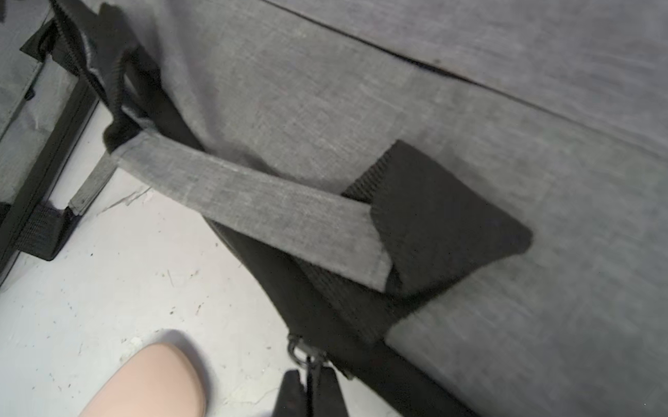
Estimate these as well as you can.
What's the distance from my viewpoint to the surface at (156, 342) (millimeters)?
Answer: 209
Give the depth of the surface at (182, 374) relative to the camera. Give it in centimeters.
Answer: 18.6
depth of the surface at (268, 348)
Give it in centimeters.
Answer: 18.6
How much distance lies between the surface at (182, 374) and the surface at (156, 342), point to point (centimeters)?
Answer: 3.7
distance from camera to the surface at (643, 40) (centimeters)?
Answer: 9.5
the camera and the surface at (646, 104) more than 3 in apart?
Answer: yes
